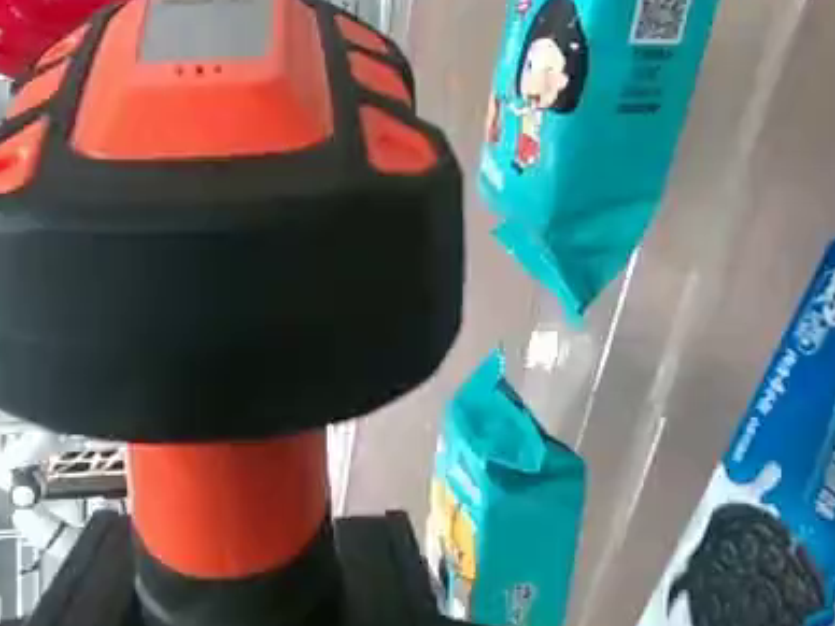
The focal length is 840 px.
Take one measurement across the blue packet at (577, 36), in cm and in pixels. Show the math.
True size ≈ 5.1 cm
Endpoints: (506, 15), (696, 71)
Apparent size = √((696 − 506)² + (71 − 15)²) = 198 px
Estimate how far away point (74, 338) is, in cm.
7.7
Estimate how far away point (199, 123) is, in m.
0.086
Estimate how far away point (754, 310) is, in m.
0.304
